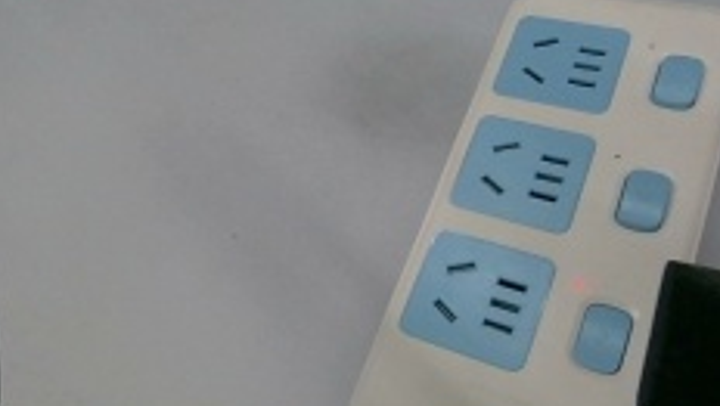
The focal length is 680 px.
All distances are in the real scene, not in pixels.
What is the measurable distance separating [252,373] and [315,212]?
0.062m

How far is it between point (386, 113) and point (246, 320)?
0.094m

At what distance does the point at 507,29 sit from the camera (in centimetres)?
23.6

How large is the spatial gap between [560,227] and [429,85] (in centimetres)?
8.7

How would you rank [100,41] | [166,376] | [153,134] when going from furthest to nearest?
[100,41]
[153,134]
[166,376]

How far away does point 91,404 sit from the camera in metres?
0.219

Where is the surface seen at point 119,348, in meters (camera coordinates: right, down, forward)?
(-0.085, 0.052, 0.228)

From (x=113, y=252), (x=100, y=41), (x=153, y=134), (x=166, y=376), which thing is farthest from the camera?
(x=100, y=41)

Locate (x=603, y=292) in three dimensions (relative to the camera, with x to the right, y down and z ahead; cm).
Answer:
(6.2, 2.4, 18.8)

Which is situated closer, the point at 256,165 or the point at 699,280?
the point at 699,280

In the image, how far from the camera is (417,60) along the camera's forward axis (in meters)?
0.270

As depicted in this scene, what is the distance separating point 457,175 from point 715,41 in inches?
3.40

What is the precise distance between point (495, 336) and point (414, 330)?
0.021 metres

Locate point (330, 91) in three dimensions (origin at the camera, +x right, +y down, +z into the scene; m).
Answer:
(-0.012, -0.044, 0.269)

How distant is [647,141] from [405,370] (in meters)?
0.096

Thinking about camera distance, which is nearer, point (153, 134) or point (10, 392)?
point (10, 392)

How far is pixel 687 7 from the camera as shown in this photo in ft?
0.754

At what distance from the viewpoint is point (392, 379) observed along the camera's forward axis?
18.3cm

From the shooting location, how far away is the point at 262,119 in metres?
0.267

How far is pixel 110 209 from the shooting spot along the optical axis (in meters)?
0.257

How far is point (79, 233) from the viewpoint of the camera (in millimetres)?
254

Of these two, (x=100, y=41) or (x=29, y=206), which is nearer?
(x=29, y=206)

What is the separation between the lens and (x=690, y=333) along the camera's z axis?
0.092m
